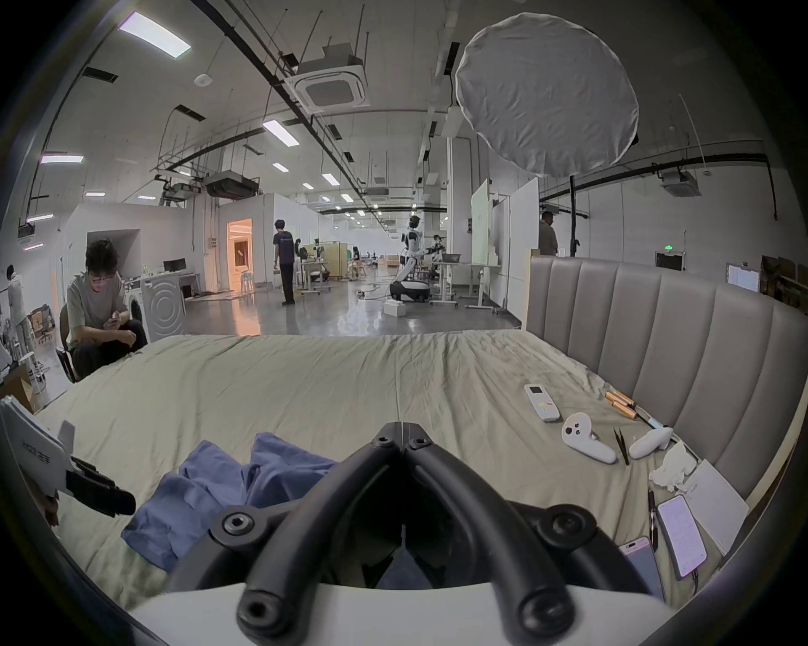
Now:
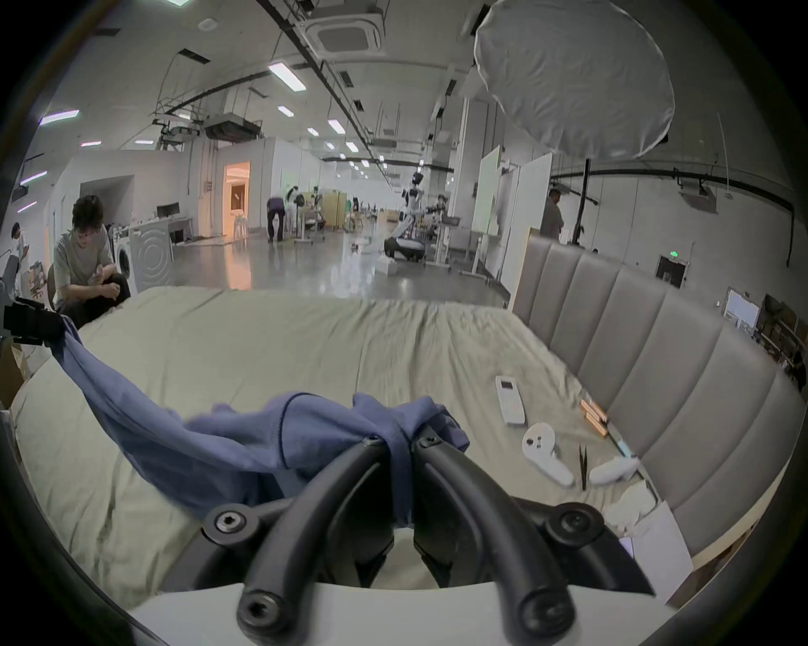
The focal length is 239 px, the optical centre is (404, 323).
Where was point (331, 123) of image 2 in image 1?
[325, 176]
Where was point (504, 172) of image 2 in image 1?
[495, 203]
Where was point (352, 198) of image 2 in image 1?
[352, 248]
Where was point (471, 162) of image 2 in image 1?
[461, 198]
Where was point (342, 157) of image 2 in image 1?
[338, 208]
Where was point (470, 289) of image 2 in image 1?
[479, 320]
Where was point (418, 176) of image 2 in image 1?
[414, 218]
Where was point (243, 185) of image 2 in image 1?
[246, 241]
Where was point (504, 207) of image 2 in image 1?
[500, 237]
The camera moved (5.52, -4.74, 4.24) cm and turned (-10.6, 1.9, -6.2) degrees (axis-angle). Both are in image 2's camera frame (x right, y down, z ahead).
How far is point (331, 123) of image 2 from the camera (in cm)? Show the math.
Match in image 1: (325, 176)
Lens distortion: too large to triangulate
Depth by eye ~ 509.1 cm
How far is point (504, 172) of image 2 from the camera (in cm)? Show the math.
Match in image 1: (495, 203)
Lens distortion: too large to triangulate
Depth by eye ~ 319.9 cm
